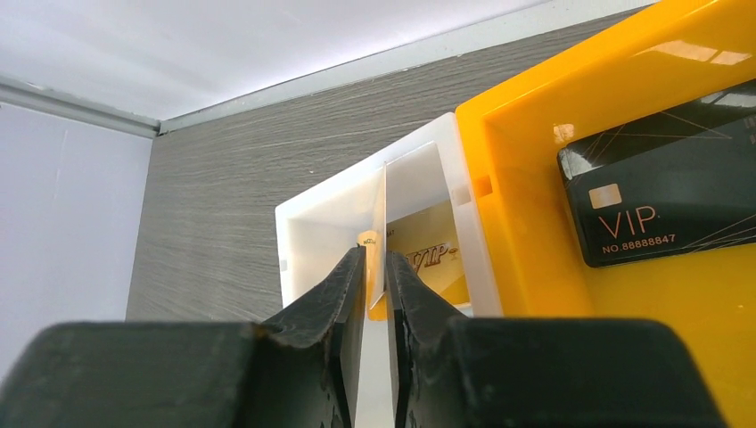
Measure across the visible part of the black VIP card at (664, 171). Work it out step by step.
Physical size ≈ 5.5 cm
Edges: (656, 114), (678, 254)
Size in pixels = √((678 - 656)² + (254 - 114)²) = 142 px
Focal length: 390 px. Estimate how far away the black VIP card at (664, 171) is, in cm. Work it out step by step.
Distance from the camera = focal length × physical size / size in pixels = 390 × 5.5 / 142 = 15.1 cm
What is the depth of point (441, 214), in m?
0.20
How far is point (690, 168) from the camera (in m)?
0.14
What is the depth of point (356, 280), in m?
0.12
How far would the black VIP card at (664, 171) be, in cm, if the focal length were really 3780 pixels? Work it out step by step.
Distance from the camera = focal length × physical size / size in pixels = 3780 × 5.5 / 142 = 146.4 cm
